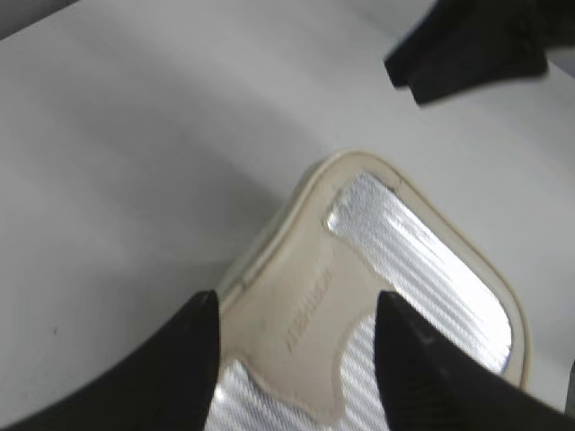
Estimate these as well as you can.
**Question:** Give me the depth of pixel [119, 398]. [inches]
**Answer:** 3 inches.

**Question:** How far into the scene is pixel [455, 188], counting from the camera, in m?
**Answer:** 0.51 meters.

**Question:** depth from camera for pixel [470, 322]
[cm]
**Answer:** 26 centimeters.

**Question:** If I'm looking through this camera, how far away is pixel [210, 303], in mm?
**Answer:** 107 millimeters.

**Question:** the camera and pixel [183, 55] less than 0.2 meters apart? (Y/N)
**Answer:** N.

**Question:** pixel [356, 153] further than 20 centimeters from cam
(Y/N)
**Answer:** Y.

